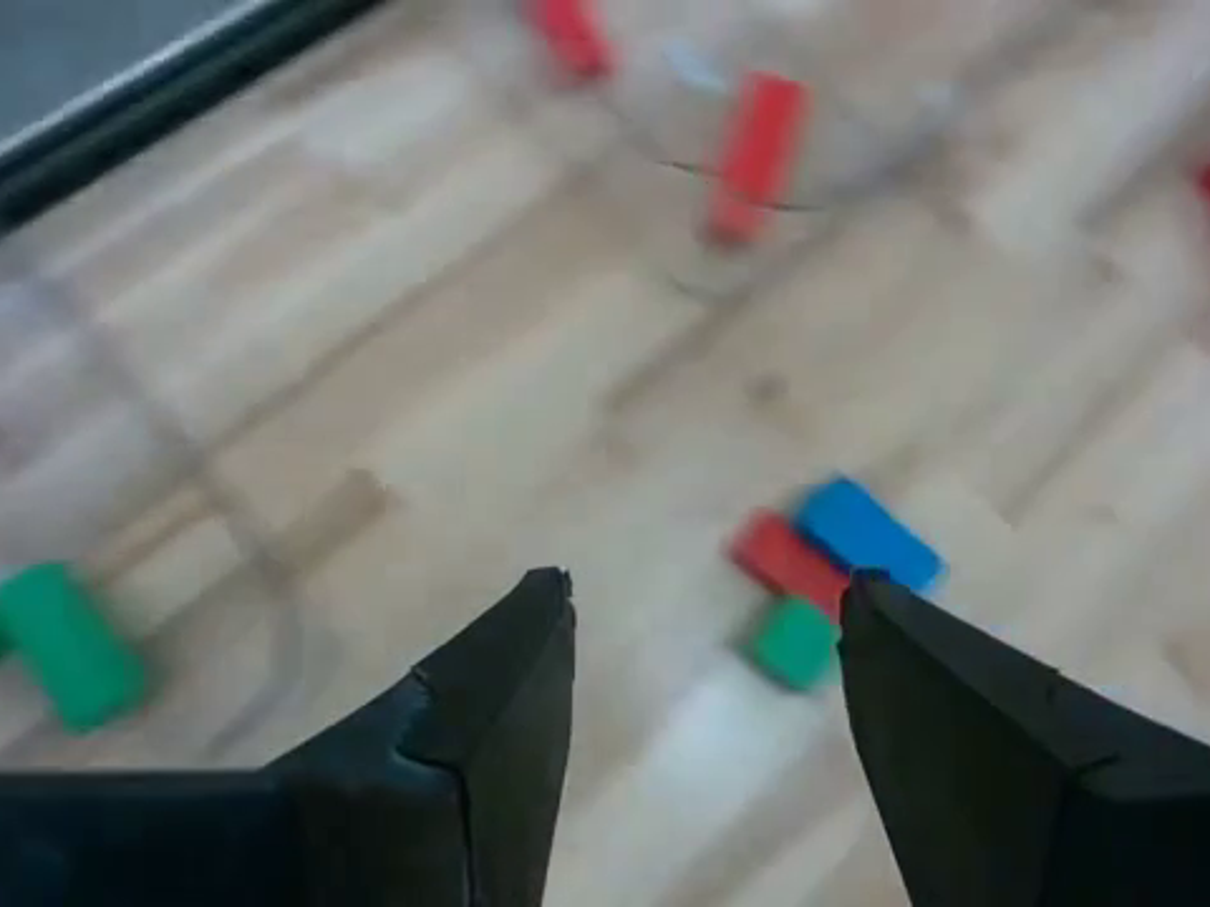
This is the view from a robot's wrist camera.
Which way the blue block at x=843, y=520 moves to reach the green cylinder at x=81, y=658, left or right in the image: left.
With the green cylinder as the reference, the green block at x=792, y=646 lies to the right in the picture.
the on-screen vertical direction for getting the blue block at x=843, y=520 to the green cylinder is down
